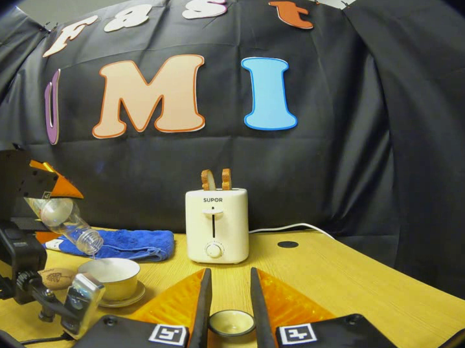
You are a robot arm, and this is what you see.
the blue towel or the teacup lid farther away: the blue towel
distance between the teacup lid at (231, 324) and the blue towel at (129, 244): 407mm
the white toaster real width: 125mm
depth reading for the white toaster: 378mm
